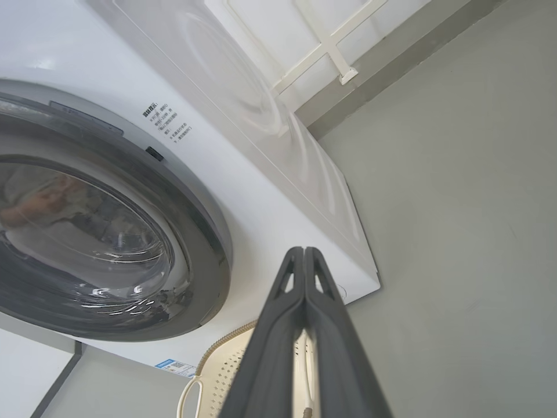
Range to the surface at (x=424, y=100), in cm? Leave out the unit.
77.6
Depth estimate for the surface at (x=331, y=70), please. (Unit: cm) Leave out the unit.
103.3
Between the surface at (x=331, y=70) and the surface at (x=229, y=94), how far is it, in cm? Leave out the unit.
77.2
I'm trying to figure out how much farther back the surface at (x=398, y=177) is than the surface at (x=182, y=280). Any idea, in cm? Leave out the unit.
23.7
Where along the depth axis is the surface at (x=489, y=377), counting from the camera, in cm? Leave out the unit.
32.5
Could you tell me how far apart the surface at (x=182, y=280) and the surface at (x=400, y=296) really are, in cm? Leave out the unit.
35.9
